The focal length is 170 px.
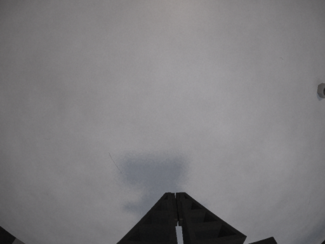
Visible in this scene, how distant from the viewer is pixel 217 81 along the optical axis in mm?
140

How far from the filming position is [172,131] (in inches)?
6.06

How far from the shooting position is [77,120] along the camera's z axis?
152mm

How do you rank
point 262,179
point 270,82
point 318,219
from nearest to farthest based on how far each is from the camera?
point 270,82, point 262,179, point 318,219

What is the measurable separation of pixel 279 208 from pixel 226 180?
13.1cm

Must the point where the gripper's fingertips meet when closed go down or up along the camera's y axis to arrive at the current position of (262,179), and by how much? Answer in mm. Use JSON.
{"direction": "down", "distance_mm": 21}

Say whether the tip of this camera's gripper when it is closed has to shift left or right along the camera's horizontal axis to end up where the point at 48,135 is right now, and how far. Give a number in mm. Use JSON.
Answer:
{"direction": "left", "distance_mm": 137}

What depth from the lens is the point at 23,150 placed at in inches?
6.50

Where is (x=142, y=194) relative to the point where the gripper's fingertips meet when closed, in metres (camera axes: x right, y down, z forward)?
(-0.032, 0.033, 0.072)

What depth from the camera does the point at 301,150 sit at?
161 mm

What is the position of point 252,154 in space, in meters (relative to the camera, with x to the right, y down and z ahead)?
(0.098, 0.036, 0.161)

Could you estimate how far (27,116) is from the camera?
151mm

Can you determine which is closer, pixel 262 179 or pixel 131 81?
pixel 131 81

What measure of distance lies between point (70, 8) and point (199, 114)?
16.3 cm

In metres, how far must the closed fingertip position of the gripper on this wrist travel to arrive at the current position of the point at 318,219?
0.416

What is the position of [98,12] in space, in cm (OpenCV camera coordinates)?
(-5.8, -10.0, 12.1)

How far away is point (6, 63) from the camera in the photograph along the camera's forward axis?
0.430 ft

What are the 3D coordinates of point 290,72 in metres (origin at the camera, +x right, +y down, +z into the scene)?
(0.135, -0.053, 0.134)

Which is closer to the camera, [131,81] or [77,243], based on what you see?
[131,81]

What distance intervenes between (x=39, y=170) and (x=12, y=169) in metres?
0.068

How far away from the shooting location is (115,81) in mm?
141

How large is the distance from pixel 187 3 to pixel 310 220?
45.2 centimetres

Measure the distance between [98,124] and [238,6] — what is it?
0.578 ft

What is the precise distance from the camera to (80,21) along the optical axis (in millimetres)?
123

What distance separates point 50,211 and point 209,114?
0.272 metres

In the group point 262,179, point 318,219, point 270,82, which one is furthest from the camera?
point 318,219
